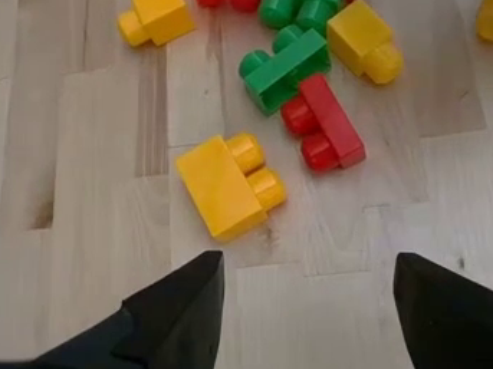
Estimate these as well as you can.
Question: Work out how much the end effector should move sideways and vertically to point at the long green block near (273, 75). I need it in centimetres. Digits only. Use signs: + is left and down.
Answer: (+0.9, -1.5)

Question: Measure the gap from the fingertips to the yellow block near (360, 35). I need it in centimetres. Digits only.
Answer: 25.9

Question: Does the ray from the fingers go within 4.3 centimeters of the red block near (315, 118)? Return a boolean.
Answer: True

Question: What's the z-distance of the red block near (315, 118) from the camera? I need it in centimetres. Digits only.
Answer: 32.2

Question: Measured only along the gripper's pointing direction, how far away from the fingertips is the long green block near (273, 75)? I need it in centimetres. Digits only.
Answer: 24.0

